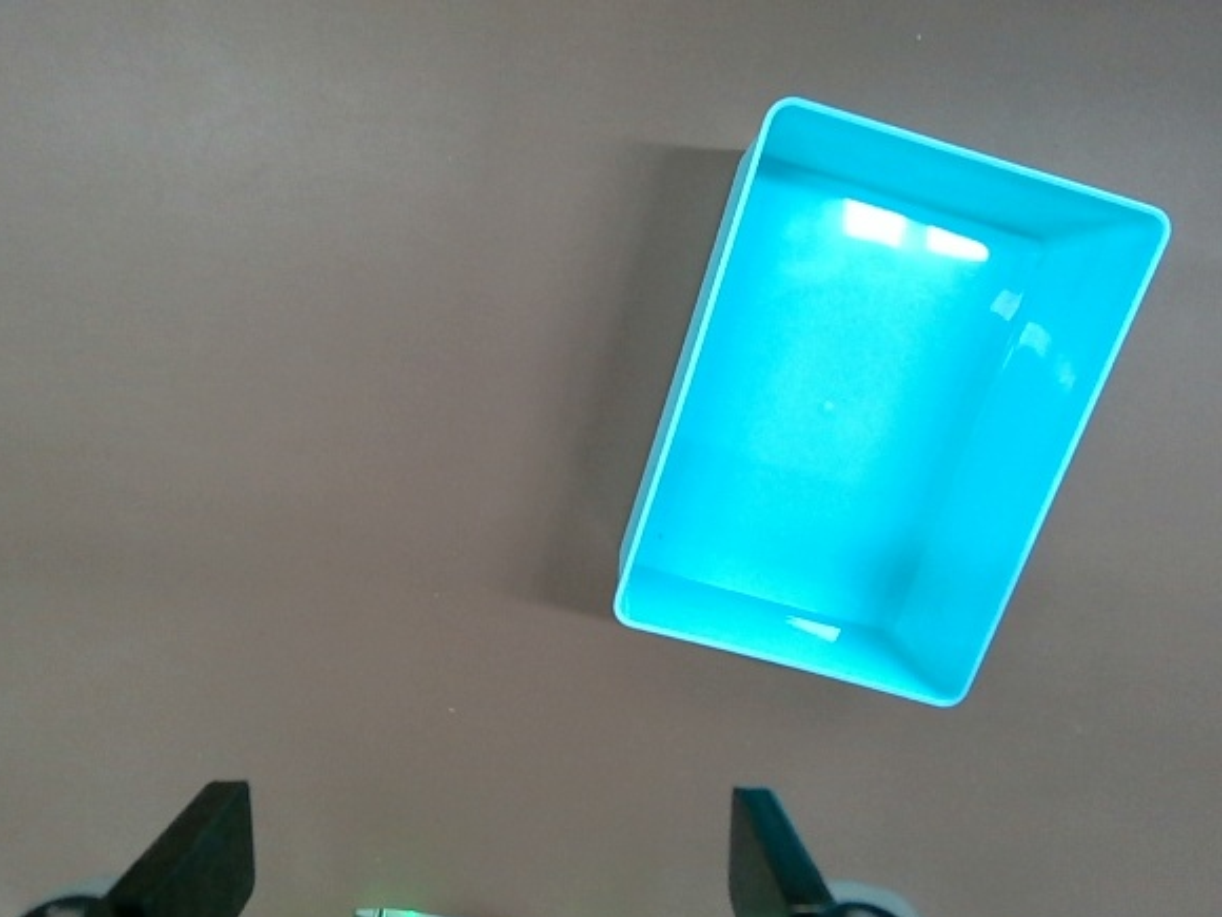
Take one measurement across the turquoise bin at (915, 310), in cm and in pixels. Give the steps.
Physical size ~ 32.0 cm
Opposite edges: (808, 670), (968, 152)
Apparent size = sqrt((968 - 808)**2 + (670 - 152)**2) = 542 px
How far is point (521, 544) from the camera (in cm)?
60.9
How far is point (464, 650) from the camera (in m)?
0.630
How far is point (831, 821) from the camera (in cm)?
66.4
